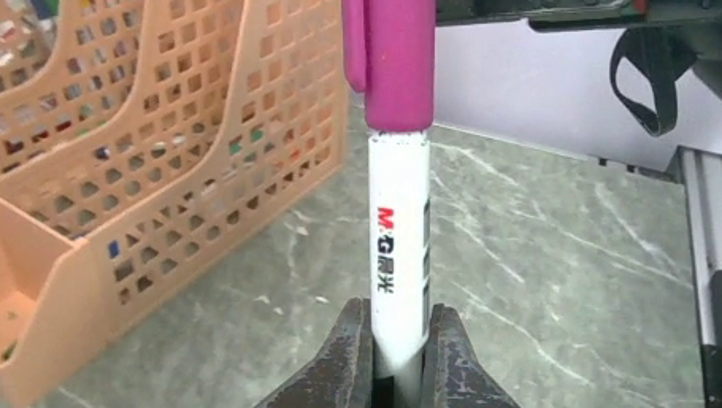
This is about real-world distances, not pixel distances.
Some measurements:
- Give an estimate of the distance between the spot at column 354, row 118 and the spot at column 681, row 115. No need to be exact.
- Roughly 33 centimetres.
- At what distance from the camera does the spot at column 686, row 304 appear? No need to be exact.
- Roughly 52 centimetres.
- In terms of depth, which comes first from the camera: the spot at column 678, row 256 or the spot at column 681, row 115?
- The spot at column 678, row 256.
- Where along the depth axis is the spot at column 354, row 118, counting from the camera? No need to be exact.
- Roughly 69 centimetres.
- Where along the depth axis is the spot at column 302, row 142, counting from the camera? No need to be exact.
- Roughly 55 centimetres.
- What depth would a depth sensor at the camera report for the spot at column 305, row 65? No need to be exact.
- Roughly 51 centimetres.
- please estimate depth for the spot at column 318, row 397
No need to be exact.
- Roughly 9 centimetres.
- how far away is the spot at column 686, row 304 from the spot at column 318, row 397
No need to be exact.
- Roughly 50 centimetres.
